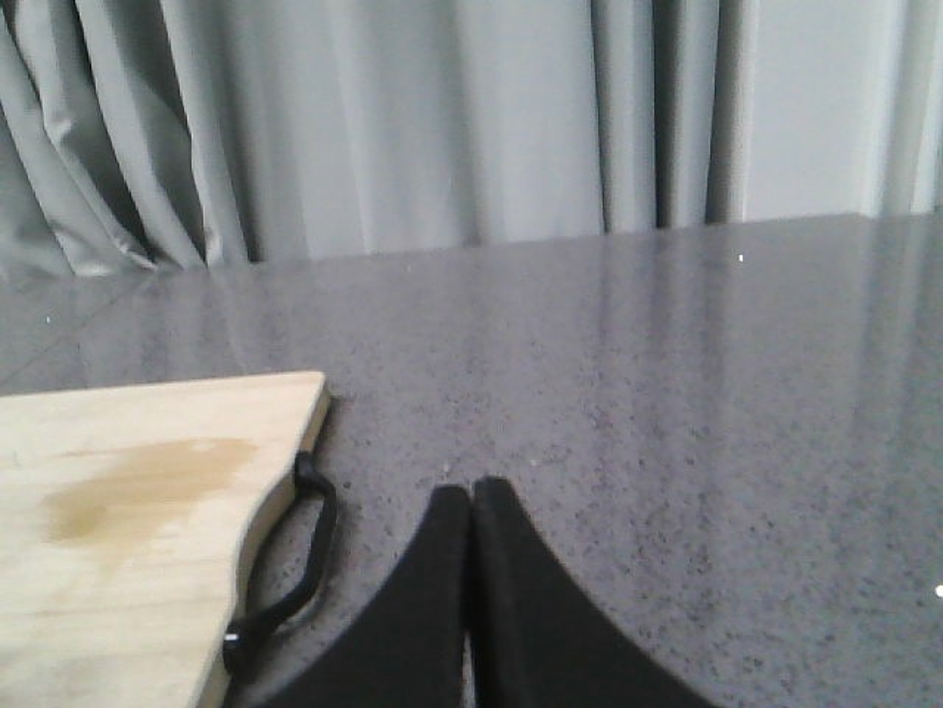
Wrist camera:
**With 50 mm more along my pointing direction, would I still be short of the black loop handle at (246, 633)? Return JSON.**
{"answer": true}

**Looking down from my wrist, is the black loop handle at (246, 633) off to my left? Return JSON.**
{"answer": true}

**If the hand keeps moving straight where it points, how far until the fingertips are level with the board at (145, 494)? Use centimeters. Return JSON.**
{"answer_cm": 14.9}

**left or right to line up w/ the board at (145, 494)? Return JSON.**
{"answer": "left"}

